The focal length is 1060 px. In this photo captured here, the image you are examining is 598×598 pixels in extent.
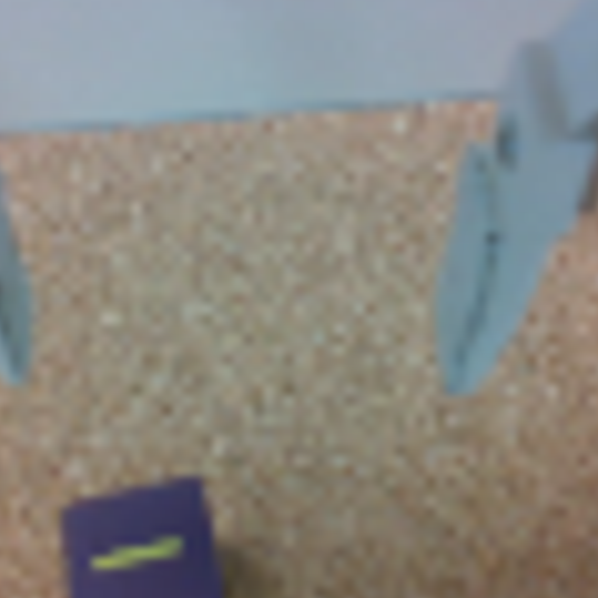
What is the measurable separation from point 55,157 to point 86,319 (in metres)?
0.076

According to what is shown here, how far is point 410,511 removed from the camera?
282 millimetres

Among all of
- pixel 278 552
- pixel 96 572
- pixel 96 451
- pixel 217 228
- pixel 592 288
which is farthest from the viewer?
pixel 217 228

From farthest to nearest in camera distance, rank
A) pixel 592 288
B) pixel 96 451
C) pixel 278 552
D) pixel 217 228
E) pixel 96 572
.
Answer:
pixel 217 228 → pixel 592 288 → pixel 96 451 → pixel 278 552 → pixel 96 572

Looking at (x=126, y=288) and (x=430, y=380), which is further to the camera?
(x=126, y=288)

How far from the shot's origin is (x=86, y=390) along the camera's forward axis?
31.3 centimetres

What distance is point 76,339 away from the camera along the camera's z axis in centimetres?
32.5

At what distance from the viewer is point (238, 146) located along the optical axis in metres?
0.374

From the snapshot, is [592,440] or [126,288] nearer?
[592,440]

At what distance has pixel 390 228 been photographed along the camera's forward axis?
1.135ft

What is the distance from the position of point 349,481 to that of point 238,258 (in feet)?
0.291

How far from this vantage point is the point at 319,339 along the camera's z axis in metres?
0.319

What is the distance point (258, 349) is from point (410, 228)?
0.220ft

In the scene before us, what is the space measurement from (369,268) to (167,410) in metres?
0.079

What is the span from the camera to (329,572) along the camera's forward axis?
0.894 feet

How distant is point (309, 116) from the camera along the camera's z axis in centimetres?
38.1

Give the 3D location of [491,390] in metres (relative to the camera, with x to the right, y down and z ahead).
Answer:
(0.055, 0.026, 0.304)

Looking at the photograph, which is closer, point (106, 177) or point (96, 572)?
point (96, 572)

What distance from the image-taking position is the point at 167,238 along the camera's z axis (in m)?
0.349

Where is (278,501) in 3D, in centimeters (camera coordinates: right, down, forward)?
(-0.5, 5.5, 28.6)

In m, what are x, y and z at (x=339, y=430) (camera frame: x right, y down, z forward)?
(0.011, 0.037, 0.299)

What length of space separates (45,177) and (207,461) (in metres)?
0.132

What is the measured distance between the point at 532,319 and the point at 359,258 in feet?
0.186
